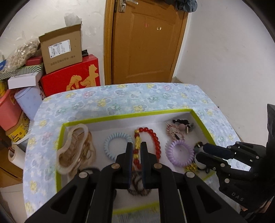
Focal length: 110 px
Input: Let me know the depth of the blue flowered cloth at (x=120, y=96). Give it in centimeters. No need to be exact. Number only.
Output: 28
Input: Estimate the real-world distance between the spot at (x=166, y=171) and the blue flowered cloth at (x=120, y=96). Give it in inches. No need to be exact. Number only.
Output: 9
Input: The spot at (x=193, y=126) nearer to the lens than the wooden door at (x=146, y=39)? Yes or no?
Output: yes
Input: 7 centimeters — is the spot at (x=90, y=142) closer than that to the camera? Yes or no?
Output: no
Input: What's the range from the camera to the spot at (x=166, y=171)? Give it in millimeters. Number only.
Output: 70
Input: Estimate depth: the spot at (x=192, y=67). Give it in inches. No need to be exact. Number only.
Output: 41
